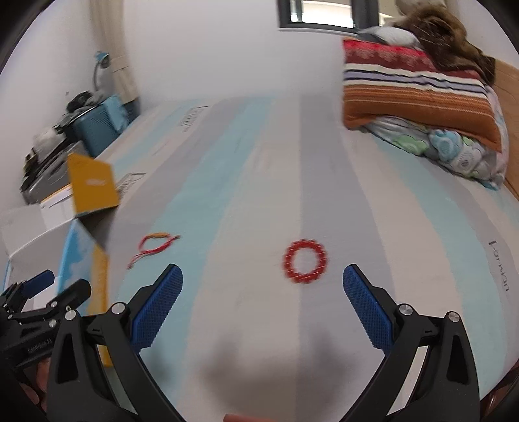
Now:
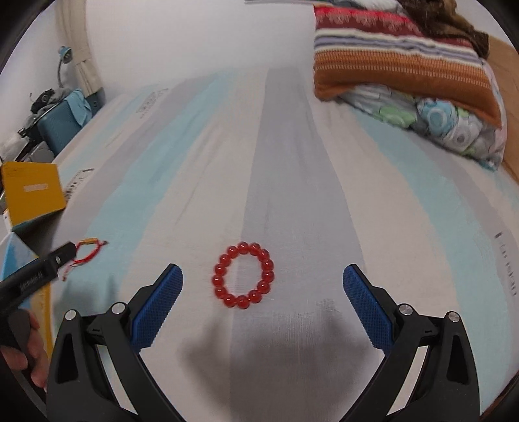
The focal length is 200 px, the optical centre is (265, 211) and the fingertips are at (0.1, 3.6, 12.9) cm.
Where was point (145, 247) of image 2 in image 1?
[221, 242]
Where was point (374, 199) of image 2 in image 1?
[393, 213]
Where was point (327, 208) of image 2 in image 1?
[360, 217]
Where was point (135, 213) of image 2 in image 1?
[205, 214]
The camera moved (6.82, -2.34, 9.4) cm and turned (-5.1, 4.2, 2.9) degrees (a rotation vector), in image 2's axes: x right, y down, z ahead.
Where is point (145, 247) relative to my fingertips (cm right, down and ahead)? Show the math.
Match in image 1: (221, 242)
Lens distortion: too large to triangulate
Estimated depth: about 23.7 cm
Right of the camera: about -16.6 cm
Down from the camera: about 5.0 cm
Offset = (right, down, depth) - fingertips = (-16.6, 5.0, 23.7) - (0.1, 3.6, 12.9) = (-16.7, 1.4, 10.8) cm
Between the fingers? no
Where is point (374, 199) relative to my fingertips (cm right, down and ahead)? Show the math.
Match in image 1: (393, 213)
Lens distortion: too large to triangulate
Estimated depth: about 28.0 cm
Right of the camera: about 17.1 cm
Down from the camera: about -1.9 cm
Offset = (right, down, depth) - fingertips = (17.1, -1.9, 28.0) - (0.1, 3.6, 12.9) = (17.0, -5.5, 15.1) cm
Between the fingers? no
